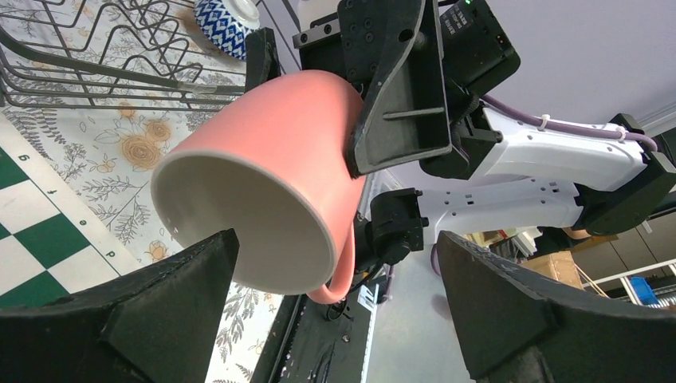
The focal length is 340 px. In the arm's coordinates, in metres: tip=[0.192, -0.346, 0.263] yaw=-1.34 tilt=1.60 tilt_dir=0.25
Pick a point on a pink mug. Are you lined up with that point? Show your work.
Pink mug: at (264, 189)
Where the gripper would land if lowered vertically: (315, 249)
Error right in the picture: about -0.026 m
Error up in the picture: about 0.026 m
Picture right, in the arm's axes = (cos(yaw), sin(yaw)) = (cos(-1.34), sin(-1.34)) = (0.229, -0.973)
Picture up, in the arm's axes = (-sin(yaw), cos(yaw)) = (0.973, 0.229)
Move = error right * picture right + error up * picture up = -0.026 * (0.229, -0.973) + 0.026 * (0.973, 0.229) = (0.019, 0.031) m
New position = tip + move = (0.192, -0.346) + (0.019, 0.031) = (0.211, -0.315) m
Length of the move = sqrt(0.019^2 + 0.031^2) = 0.036 m
Lined up (within 0.02 m)? 0.036 >= 0.02, so no
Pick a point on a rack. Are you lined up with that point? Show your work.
Rack: at (97, 53)
Where the gripper would land if lowered vertically: (315, 249)
Error right in the picture: about -0.161 m
Error up in the picture: about 0.304 m
Picture right, in the arm's axes = (cos(yaw), sin(yaw)) = (cos(-1.34), sin(-1.34)) = (0.229, -0.973)
Picture up, in the arm's axes = (-sin(yaw), cos(yaw)) = (0.973, 0.229)
Move = error right * picture right + error up * picture up = -0.161 * (0.229, -0.973) + 0.304 * (0.973, 0.229) = (0.259, 0.226) m
New position = tip + move = (0.192, -0.346) + (0.259, 0.226) = (0.451, -0.120) m
Length of the move = sqrt(0.259^2 + 0.226^2) = 0.344 m
Lined up (within 0.02 m)? 0.344 >= 0.02, so no
